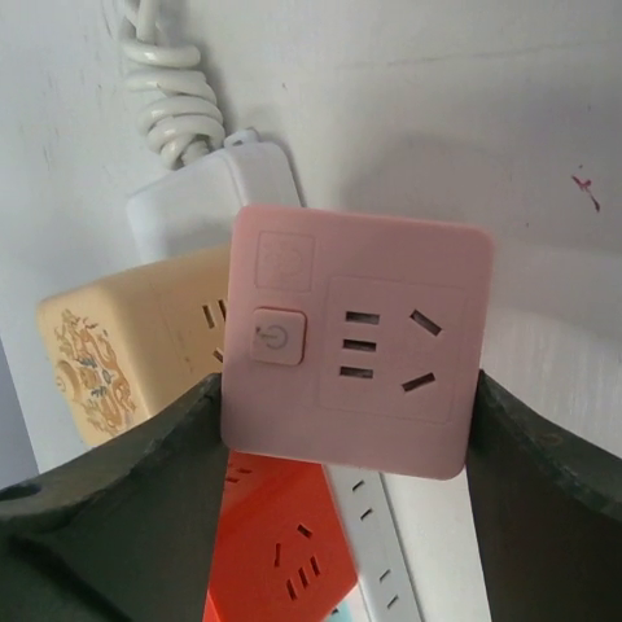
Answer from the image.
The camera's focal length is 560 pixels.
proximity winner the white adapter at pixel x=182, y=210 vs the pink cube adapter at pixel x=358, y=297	pink cube adapter
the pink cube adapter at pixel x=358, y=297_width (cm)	6
